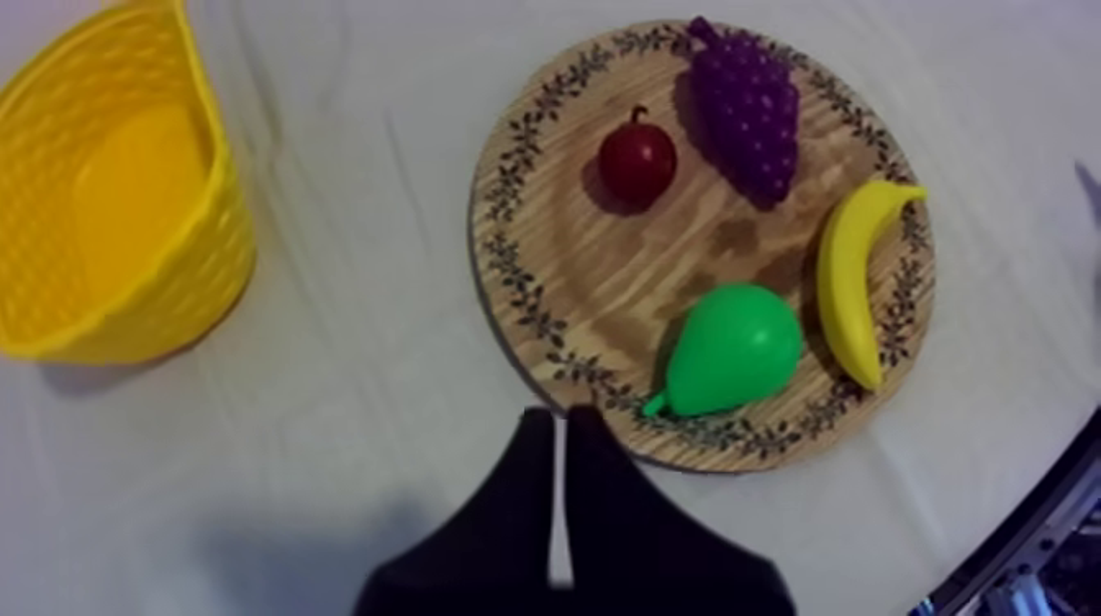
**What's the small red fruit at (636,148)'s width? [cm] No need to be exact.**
5

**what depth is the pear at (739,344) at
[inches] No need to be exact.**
13

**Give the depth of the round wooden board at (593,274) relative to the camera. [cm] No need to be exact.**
41

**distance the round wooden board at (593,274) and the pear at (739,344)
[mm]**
113

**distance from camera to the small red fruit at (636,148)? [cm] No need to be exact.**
38

